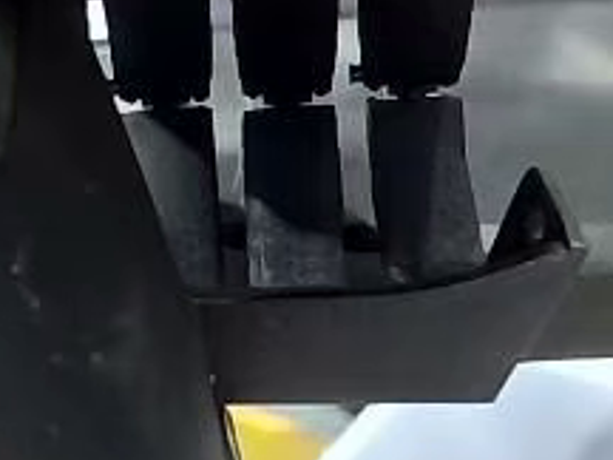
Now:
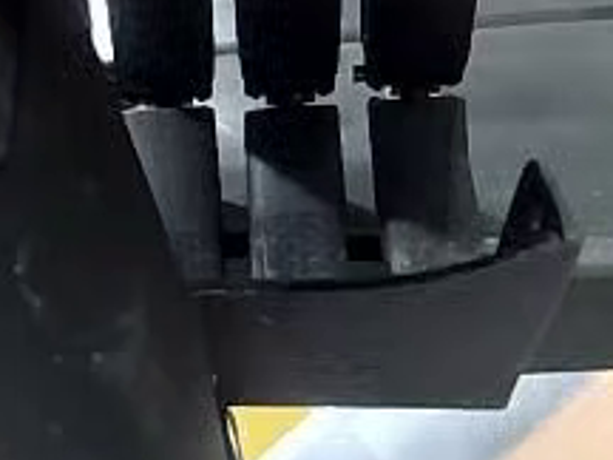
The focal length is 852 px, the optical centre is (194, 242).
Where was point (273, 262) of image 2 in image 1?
on the gripper
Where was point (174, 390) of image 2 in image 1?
on the gripper
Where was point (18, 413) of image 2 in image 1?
on the gripper
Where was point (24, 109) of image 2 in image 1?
on the gripper
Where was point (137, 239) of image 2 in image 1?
on the gripper
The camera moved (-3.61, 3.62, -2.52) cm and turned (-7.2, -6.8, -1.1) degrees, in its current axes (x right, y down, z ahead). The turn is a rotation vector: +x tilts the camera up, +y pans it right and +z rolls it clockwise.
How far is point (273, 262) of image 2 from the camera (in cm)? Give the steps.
Match in image 1: it moves with the camera, so can't triangulate
Estimated depth: about 9.4 cm
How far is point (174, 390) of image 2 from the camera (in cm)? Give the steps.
Match in image 1: it moves with the camera, so can't triangulate
Estimated depth: about 7.0 cm
